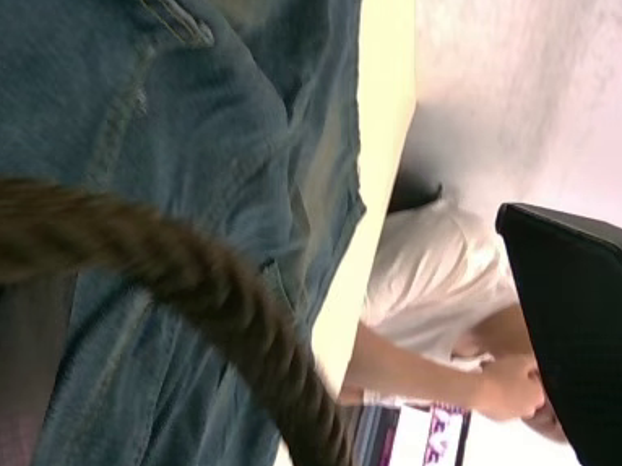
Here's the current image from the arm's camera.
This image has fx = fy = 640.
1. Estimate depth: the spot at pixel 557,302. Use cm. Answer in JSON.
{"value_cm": 8.9}
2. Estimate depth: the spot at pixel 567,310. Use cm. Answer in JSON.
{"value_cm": 8.7}
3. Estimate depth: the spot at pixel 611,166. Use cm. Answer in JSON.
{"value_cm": 94.3}
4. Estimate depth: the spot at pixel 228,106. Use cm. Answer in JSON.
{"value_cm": 24.6}
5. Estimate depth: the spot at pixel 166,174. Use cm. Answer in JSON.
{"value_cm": 22.8}
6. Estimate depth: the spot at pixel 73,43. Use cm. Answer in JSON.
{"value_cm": 15.3}
